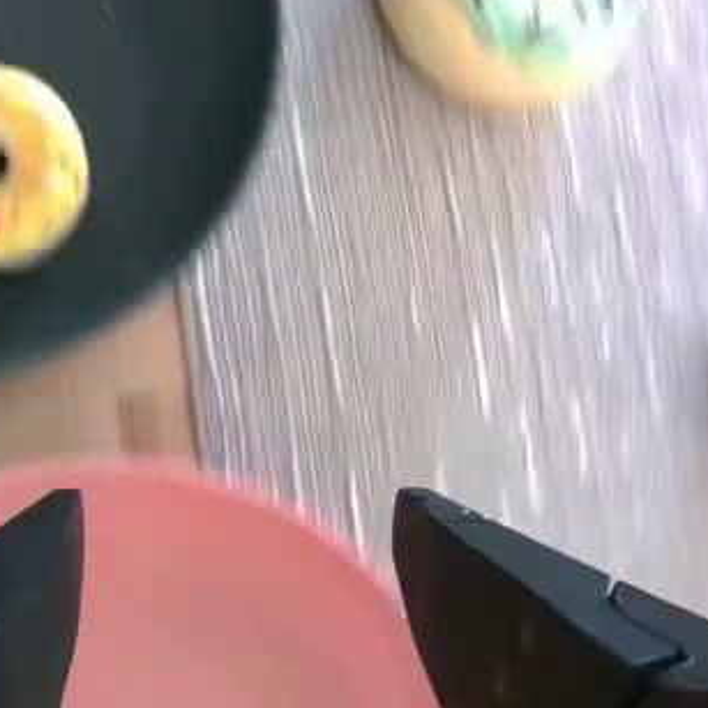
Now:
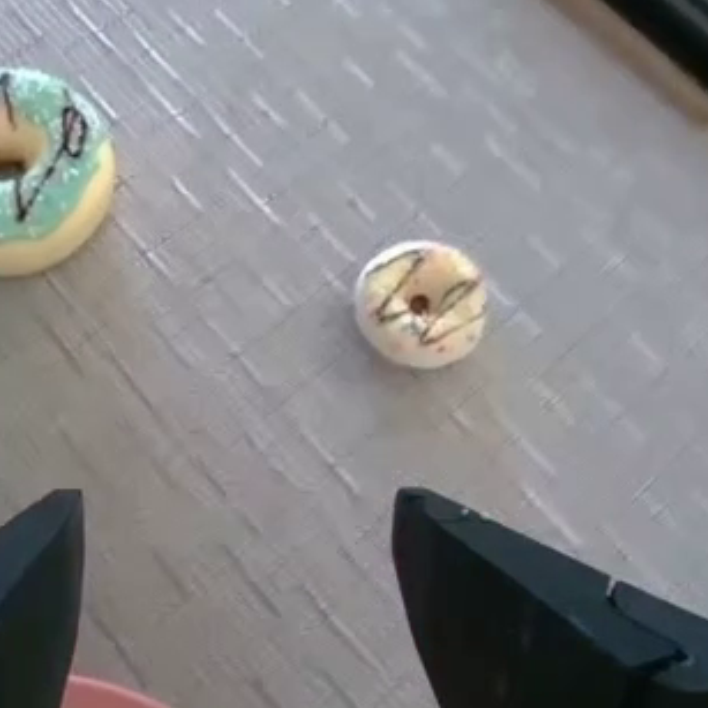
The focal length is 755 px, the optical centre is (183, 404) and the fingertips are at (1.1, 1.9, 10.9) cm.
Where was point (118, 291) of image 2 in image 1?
[526, 174]
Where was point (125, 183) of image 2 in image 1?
[595, 86]
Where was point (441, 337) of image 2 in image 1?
out of view
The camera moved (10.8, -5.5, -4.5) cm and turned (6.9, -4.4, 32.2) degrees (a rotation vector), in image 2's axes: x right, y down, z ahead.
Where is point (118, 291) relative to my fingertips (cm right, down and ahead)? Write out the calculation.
In image 1: (526, 174)
Lens distortion: small
Without the rotation = (526, 174) rotated by (-6.9, 4.4, -32.2) degrees = (428, 101)
Disparity in x = 428 - 118 = 310 px
Pixels from centre = 428 - 183 = 245 px
Depth = (focal length · move right - pixels from centre · move ahead) / disparity = (755 · 10.8 - 245 · (-4.5)) / 310 = (8154 - (-1102.5)) / 310 = 9256.5 / 310 = 29.9 cm
Right of the camera = (x - centre x) · depth / focal length = (118 - 183) · 29.9 / 755 = -2.6 cm
Down from the camera = (y - centre y) · depth / focal length = (291 - 404) · 29.9 / 755 = -4.5 cm
From the fingertips = (right, down, depth) - fingertips = (-2.6, -4.5, 29.9) - (1.1, 1.9, 10.9) = (-3.7, -6.4, 19.0) cm
Is that point where the fingertips would close? no
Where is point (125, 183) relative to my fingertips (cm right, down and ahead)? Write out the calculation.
In image 1: (595, 86)
Lens distortion: small
Without the rotation = (595, 86) rotated by (-6.9, 4.4, -32.2) degrees = (436, -3)
Disparity in x = 436 - 125 = 311 px
Pixels from centre = 436 - 183 = 253 px
Depth = (focal length · move right - pixels from centre · move ahead) / disparity = (755 · 10.8 - 253 · (-4.5)) / 311 = (8154 - (-1138.5)) / 311 = 9292.5 / 311 = 29.9 cm
Right of the camera = (x - centre x) · depth / focal length = (125 - 183) · 29.9 / 755 = -2.3 cm
Down from the camera = (y - centre y) · depth / focal length = (183 - 404) · 29.9 / 755 = -8.8 cm
From the fingertips = (right, down, depth) - fingertips = (-2.3, -8.8, 29.9) - (1.1, 1.9, 10.9) = (-3.4, -10.7, 19.0) cm
Is that point where the fingertips would close? no
